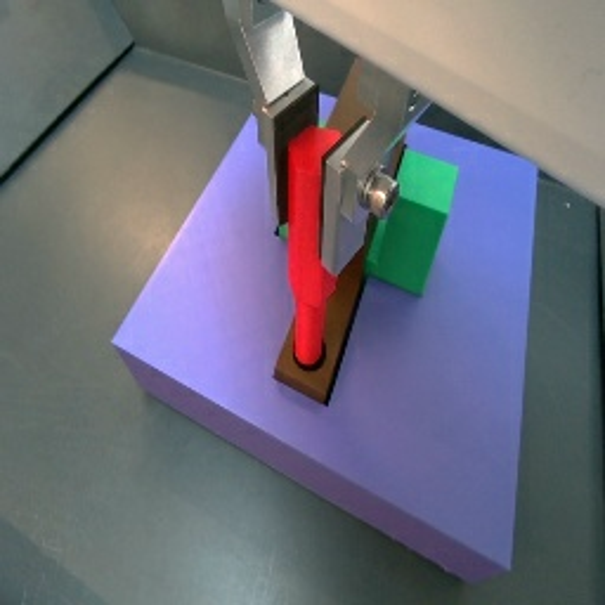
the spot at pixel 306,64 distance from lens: 40 centimeters
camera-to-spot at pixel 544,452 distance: 24 centimeters
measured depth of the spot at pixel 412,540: 21 centimeters
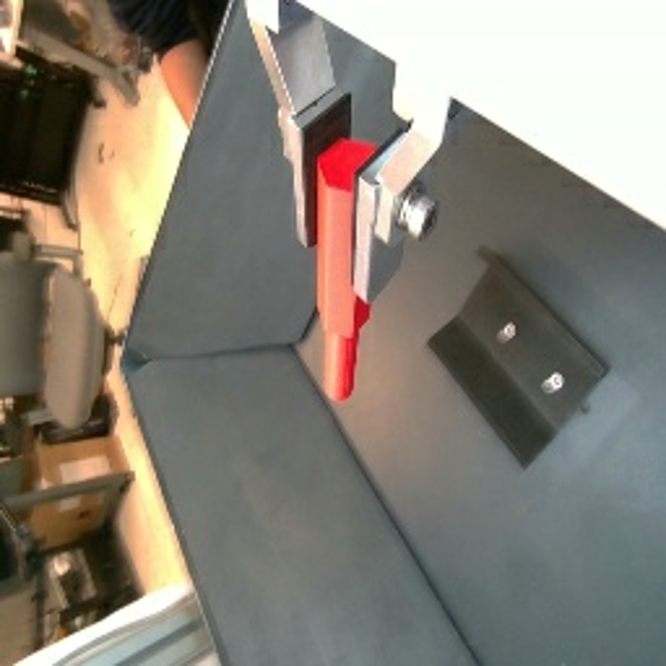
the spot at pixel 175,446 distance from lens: 50 centimeters
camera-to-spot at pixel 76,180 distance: 306 centimeters
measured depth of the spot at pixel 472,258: 41 centimeters
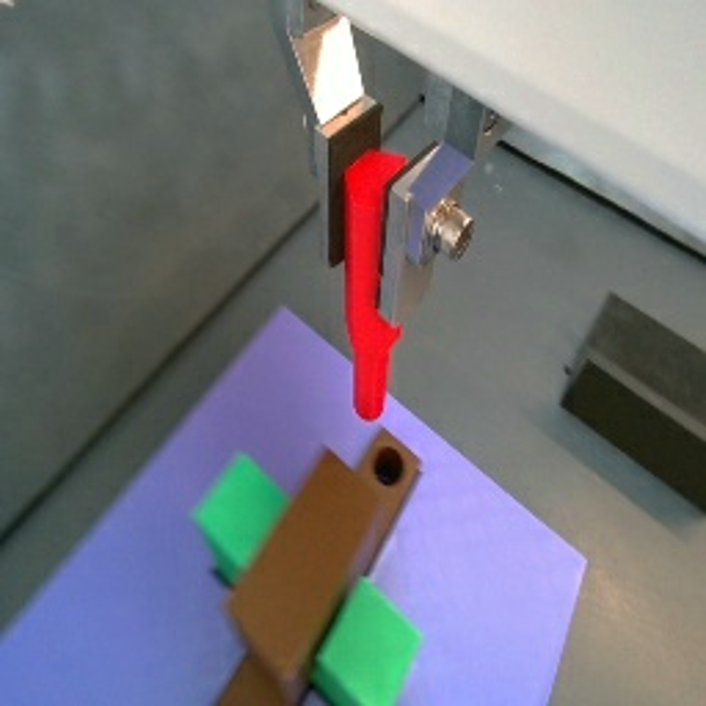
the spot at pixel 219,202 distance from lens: 38 centimeters
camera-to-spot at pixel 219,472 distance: 26 centimeters
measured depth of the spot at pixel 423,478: 26 centimeters
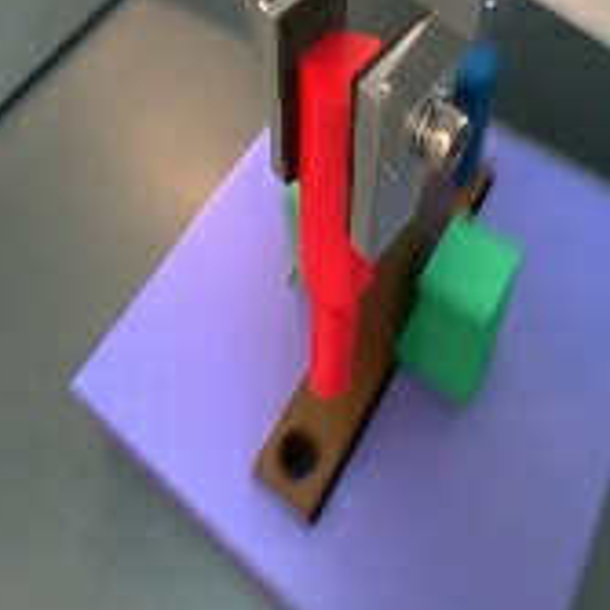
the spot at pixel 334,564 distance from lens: 24 centimeters
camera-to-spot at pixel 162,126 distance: 44 centimeters
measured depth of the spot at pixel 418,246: 24 centimeters
